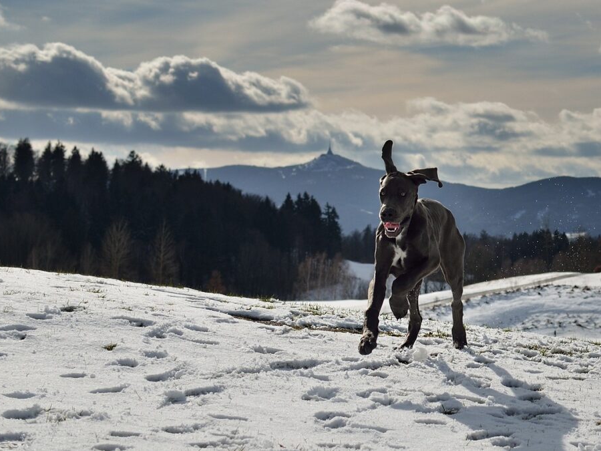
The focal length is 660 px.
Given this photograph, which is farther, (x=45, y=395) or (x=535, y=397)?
(x=535, y=397)

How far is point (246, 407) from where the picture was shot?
6.87 m

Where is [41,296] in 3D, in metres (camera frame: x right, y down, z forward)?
(-4.34, 1.20, 11.14)

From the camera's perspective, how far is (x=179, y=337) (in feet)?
31.5

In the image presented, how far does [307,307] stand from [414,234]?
22.9 ft

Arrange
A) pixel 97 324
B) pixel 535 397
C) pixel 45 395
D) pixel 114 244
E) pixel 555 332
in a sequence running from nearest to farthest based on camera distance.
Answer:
pixel 45 395, pixel 535 397, pixel 97 324, pixel 555 332, pixel 114 244

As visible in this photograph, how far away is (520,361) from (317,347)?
3.38m

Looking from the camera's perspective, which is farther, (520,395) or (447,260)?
(447,260)

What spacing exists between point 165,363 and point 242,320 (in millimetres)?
3416

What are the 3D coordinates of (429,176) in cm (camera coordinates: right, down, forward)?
(183, -69, 924)

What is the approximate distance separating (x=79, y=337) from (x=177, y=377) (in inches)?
79.9

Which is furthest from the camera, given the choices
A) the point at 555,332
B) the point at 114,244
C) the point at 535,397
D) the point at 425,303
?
the point at 114,244

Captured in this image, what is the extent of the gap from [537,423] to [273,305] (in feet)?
25.8

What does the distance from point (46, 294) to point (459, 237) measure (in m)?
7.14

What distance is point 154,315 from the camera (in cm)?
1079

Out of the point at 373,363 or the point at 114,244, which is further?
the point at 114,244

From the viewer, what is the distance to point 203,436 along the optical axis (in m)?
5.93

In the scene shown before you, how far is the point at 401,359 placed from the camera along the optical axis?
937cm

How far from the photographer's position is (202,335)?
9.86 m

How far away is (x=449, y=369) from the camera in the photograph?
908cm

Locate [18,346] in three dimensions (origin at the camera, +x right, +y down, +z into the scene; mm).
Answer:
(-3582, 1536, 8454)

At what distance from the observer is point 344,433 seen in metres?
6.30

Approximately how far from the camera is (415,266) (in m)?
9.16
